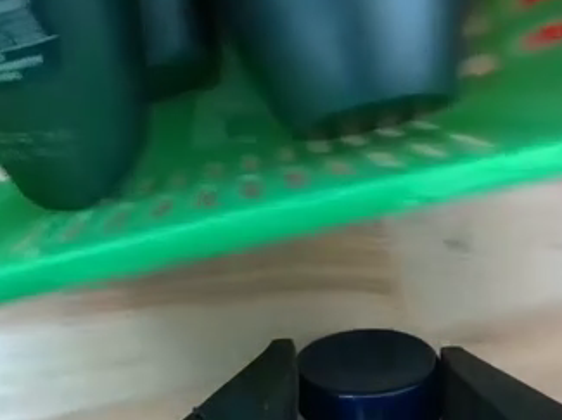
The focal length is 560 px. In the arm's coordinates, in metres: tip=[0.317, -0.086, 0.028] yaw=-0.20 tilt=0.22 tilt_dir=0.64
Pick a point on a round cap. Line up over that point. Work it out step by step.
Round cap: at (367, 377)
Going straight down, the gripper lands at: (367, 367)
Offset right in the picture ≈ -0.001 m
Offset up in the picture ≈ 0.000 m
Picture right, in the arm's axes = (cos(yaw), sin(yaw)) = (cos(-0.20), sin(-0.20)) = (0.980, -0.199)
Picture up, in the arm's axes = (-sin(yaw), cos(yaw)) = (0.199, 0.980)
Move = offset right · picture right + offset up · picture up = -0.001 · (0.980, -0.199) + 0.000 · (0.199, 0.980) = (-0.001, 0.000) m
Target = tip + move = (0.317, -0.086) + (-0.001, 0.000) = (0.316, -0.086) m
Length of the move = √((-0.001)² + 0.000²) = 0.001 m
Lined up before the move (within 0.02 m)? 0.001 < 0.02, so yes
